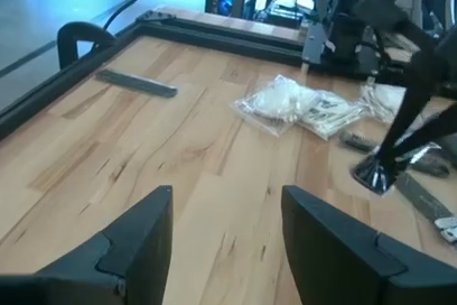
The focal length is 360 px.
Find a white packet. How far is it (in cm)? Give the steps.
Location: (272, 109)
Edge pixels: (253, 123), (295, 82)
Span in the image = √((295 − 253)² + (123 − 82)²) = 59 px
Real span ≈ 7.8 cm
Distance from the camera = focal length × real span / span in the image = 360 × 7.8 / 59 = 47.6 cm
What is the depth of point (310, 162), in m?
0.42
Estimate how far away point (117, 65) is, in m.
0.58
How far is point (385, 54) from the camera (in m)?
0.60
